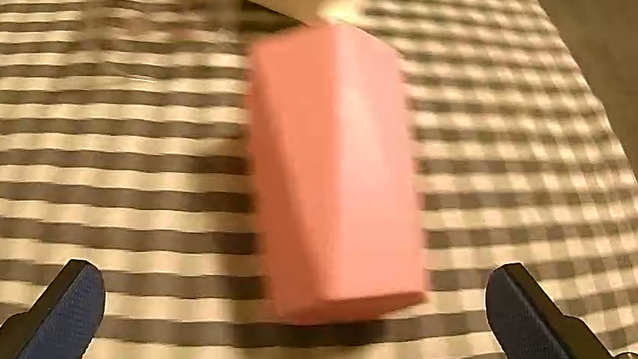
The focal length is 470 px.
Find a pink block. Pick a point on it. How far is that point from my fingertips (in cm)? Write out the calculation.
Where the fingertips would meet: pixel (292, 255), depth ≈ 13.1 cm
Pink block: pixel (330, 136), depth ≈ 14.5 cm
Ahead = object depth - fingertip depth = 14.5 - 13.1 = 1.4 cm
Right of the fingertips ≈ 1.2 cm
Down from the fingertips ≈ -3.4 cm
Total distance = √(ahead² + right² + down²) = √(1.4² + 1.2² + (-3.4)²) = 3.9 cm
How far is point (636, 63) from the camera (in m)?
1.147
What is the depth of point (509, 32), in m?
0.282
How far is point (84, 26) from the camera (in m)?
0.249
